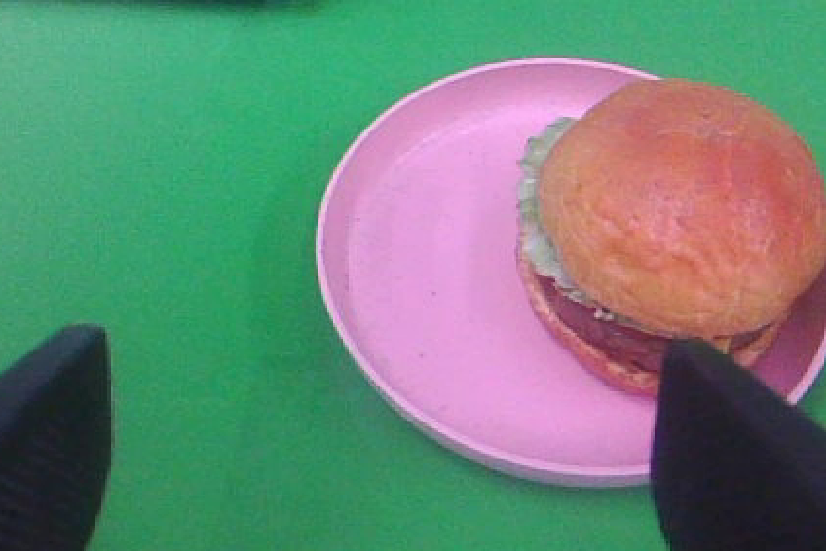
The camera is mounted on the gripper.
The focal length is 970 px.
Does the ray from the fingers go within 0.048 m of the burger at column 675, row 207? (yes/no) No.
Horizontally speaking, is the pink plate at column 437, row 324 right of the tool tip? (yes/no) Yes.
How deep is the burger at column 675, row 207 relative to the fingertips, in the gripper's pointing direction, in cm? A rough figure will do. Around 18 cm.
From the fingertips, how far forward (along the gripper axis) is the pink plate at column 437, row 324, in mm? Around 240 mm.
